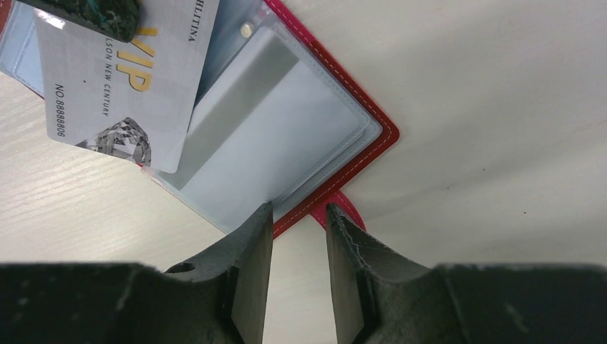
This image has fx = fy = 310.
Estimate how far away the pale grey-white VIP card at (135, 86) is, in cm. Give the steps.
Real span ≈ 6.5 cm
Edge pixels: (44, 86), (197, 86)
Apparent span = 197 − 44 = 153 px
Depth = focal length × real span / apparent span = 310 × 6.5 / 153 = 13.2 cm
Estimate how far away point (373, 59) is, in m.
0.130
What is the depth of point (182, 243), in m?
0.184
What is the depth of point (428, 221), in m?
0.168
